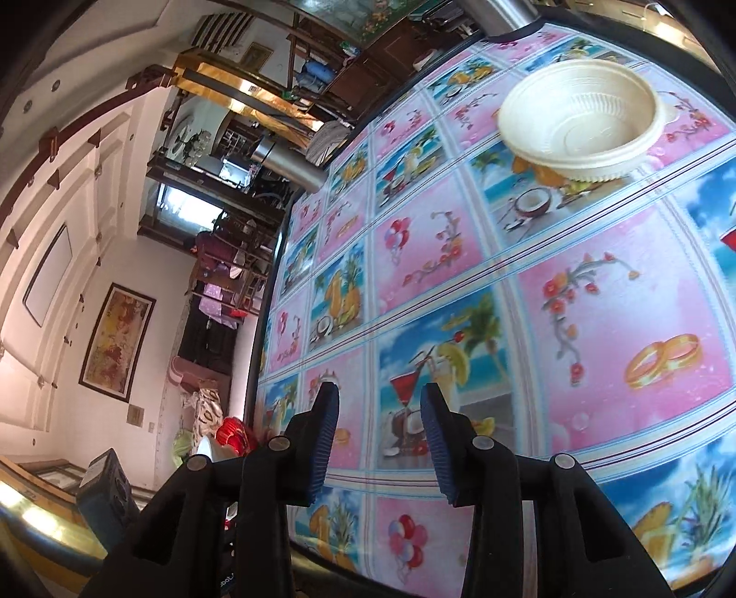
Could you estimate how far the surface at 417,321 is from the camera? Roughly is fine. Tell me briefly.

25 cm.

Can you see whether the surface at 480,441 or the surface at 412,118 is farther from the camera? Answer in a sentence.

The surface at 412,118 is the more distant one.

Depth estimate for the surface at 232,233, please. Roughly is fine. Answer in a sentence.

The camera is 296 cm from the surface at 232,233.

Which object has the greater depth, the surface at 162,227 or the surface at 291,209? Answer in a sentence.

My answer is the surface at 162,227.

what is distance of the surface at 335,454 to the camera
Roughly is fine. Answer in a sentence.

I'd say 27 cm.

